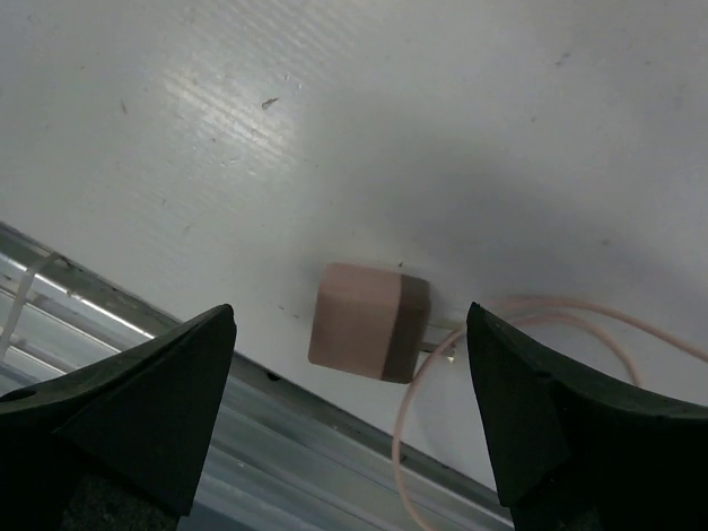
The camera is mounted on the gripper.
What is the distance between the camera and the spot at x=500, y=224? Use millimetres. Number only.
Answer: 181
Could you estimate how much farther the spot at x=684, y=157 is from the camera than the spot at x=180, y=344? Use millimetres. Number only.
Answer: 56
Tell me how far into the scene the spot at x=33, y=60 sits, measured from the camera. Use millimetres. Number only.
Answer: 172
Is the spot at x=508, y=150 nearer to the camera than the spot at x=202, y=354, or the other way round?
Answer: spot at x=202, y=354
Using depth, how far is the spot at x=33, y=60 from the spot at x=684, y=157? Use millimetres. Number only.
Answer: 254
Estimate the distance between the camera and the spot at x=377, y=431. Use millimetres. Number only.
Answer: 230
Find the real distance, not the image one, between the spot at x=202, y=354 and the spot at x=180, y=344. Use millimetres. Number only.
Answer: 14
